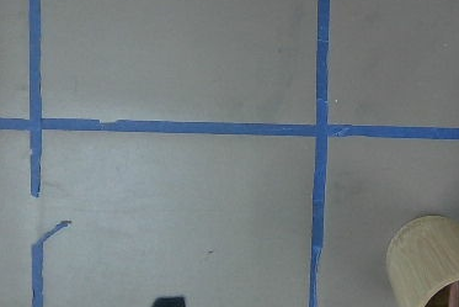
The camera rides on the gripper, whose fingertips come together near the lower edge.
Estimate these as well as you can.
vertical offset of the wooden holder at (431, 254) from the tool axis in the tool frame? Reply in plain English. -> It's 84mm down in the gripper's frame.
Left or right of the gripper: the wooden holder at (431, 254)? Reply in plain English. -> Looks like right.
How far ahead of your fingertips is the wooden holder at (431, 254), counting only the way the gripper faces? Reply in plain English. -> 252mm ahead.
